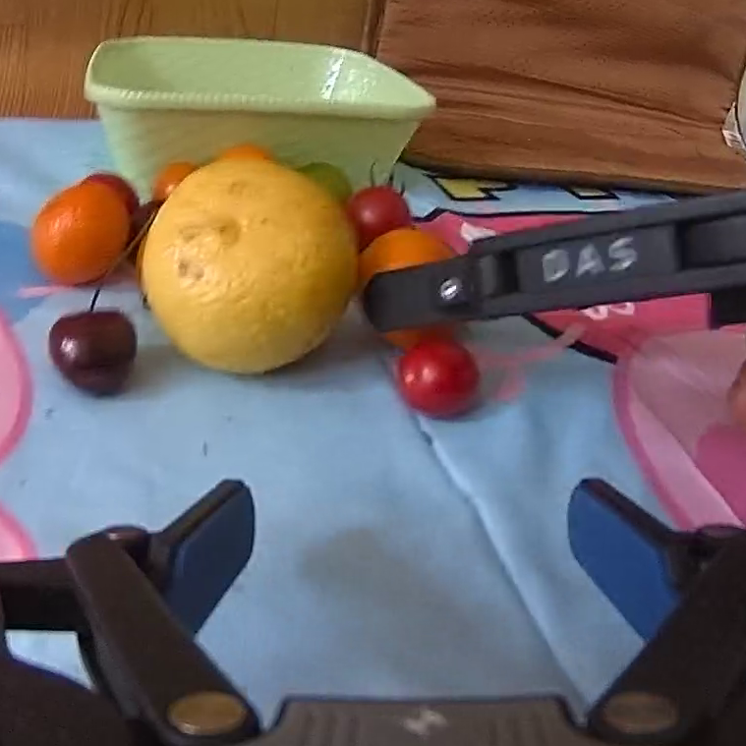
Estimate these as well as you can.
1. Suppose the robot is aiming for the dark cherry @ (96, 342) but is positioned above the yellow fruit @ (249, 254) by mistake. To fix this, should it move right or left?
left
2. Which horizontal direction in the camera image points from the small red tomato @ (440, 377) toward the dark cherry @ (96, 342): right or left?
left
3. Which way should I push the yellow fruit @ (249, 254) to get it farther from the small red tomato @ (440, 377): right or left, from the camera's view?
left
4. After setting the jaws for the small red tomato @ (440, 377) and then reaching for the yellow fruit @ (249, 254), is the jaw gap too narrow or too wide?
too narrow
